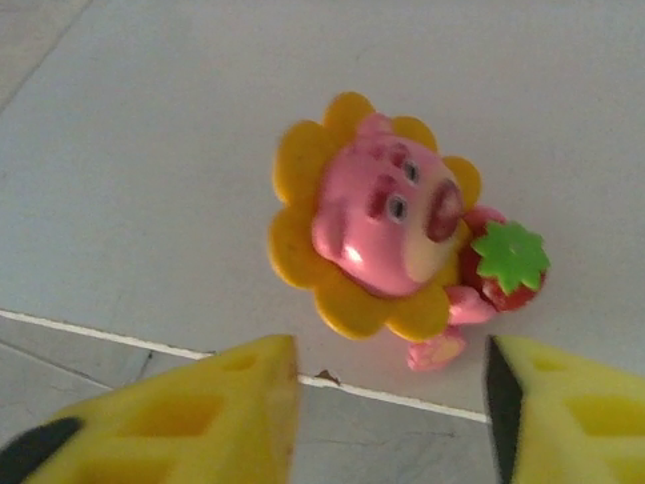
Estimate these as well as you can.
In a copy of this image mirrored top-to-bottom, is the pink pig to the right or left of the red strawberry at (517, 264)? Answer: left
If you covered the left half of this photo with your hand, would most of the red strawberry at (517, 264) still be visible? Answer: yes
